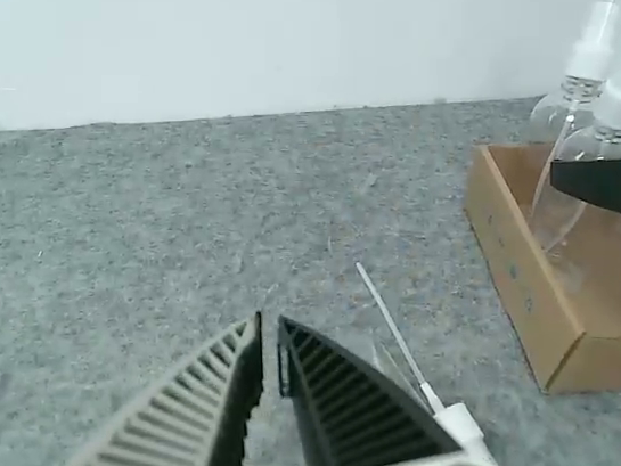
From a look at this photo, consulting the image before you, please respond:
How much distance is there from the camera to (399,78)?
0.471 metres

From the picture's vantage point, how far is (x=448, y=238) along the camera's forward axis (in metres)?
0.353

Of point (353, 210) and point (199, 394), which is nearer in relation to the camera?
point (199, 394)

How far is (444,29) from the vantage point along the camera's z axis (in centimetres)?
44.6

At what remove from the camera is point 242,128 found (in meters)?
0.458

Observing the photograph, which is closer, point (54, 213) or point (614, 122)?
point (614, 122)

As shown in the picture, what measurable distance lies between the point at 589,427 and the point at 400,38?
33.3 centimetres

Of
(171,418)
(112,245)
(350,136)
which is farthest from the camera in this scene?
(350,136)

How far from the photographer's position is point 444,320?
30.2cm

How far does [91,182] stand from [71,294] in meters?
0.113

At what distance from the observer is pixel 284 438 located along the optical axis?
0.823ft

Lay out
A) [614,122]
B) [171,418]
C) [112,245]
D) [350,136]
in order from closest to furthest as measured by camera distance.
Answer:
[171,418] < [614,122] < [112,245] < [350,136]

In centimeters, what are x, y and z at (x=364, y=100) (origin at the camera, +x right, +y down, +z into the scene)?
(5.0, -12.3, 48.1)

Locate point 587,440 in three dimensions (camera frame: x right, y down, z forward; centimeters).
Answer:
(13.6, 10.2, 25.0)

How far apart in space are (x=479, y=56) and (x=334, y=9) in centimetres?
14.2

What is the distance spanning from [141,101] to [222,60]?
0.081m

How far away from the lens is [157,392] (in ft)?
0.312

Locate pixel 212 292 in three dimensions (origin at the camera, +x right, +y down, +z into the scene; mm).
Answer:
(-61, 37, 319)

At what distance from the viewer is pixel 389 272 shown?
330 millimetres

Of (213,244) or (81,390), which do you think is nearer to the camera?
(81,390)

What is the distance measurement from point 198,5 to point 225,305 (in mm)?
244

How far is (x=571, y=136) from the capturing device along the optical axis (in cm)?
28.6

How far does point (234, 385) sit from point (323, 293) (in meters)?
0.221
